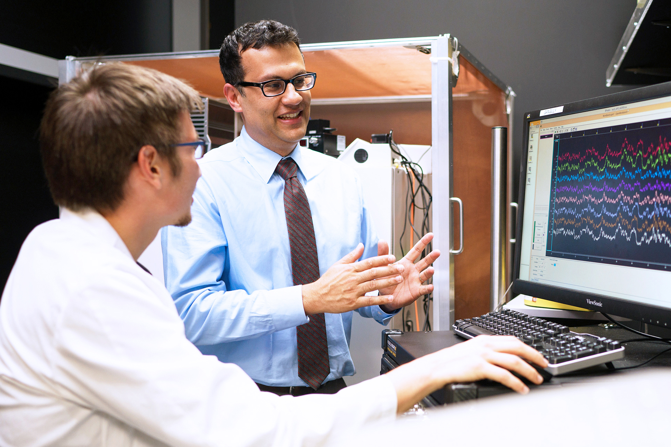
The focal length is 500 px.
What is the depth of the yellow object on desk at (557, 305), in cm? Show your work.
Edges: (524, 299), (589, 311)
Physical size ≈ 16.4 cm
Size in the image = sqrt((589 - 524)^2 + (311 - 299)^2) = 66 px
Distance = focal length * physical size / size in the image = 500 * 16.4 / 66 = 124.2 cm
